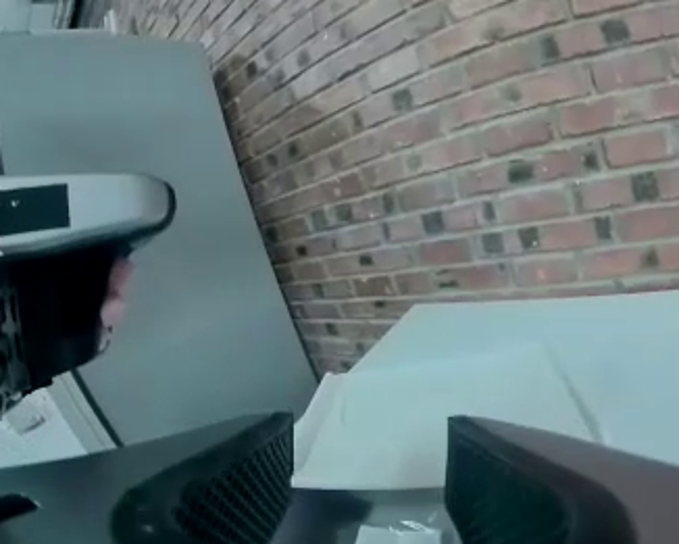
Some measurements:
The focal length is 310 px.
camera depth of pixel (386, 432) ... 247 millimeters.
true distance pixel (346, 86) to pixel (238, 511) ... 662 millimeters.
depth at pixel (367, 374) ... 337 millimeters.
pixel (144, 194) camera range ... 130 millimeters.
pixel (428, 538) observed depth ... 190 millimeters.
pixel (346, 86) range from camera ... 571 millimeters.
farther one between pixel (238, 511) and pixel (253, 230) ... Pixel (253, 230).
